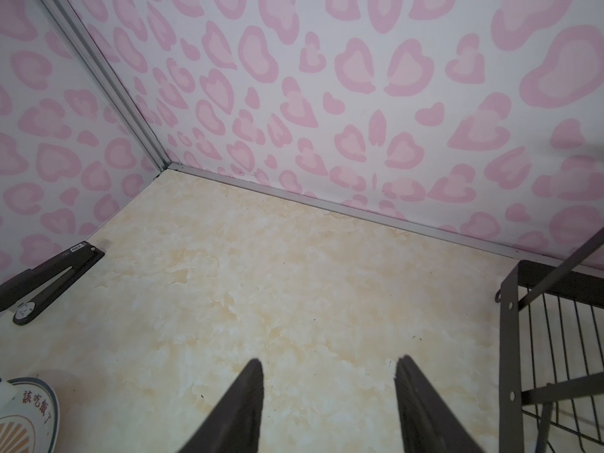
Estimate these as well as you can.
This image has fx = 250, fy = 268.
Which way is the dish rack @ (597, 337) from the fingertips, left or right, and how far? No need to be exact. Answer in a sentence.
To line the gripper up with the dish rack, it needs to move 34 cm right.
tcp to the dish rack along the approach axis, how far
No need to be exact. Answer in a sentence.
In the gripper's forward direction, the gap from the tips to the dish rack measures 16 cm.
